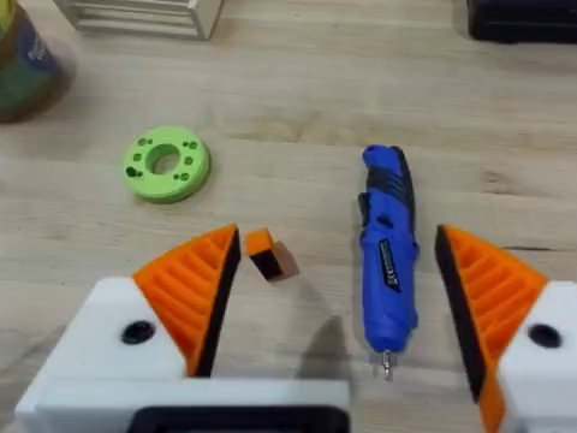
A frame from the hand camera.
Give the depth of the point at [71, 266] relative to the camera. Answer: 472 millimeters
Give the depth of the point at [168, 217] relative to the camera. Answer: 480 millimeters
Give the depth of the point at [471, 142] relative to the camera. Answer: 468 millimeters
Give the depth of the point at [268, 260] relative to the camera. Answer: 390 millimeters
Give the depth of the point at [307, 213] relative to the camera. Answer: 461 millimeters
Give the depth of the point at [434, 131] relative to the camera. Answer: 479 millimeters
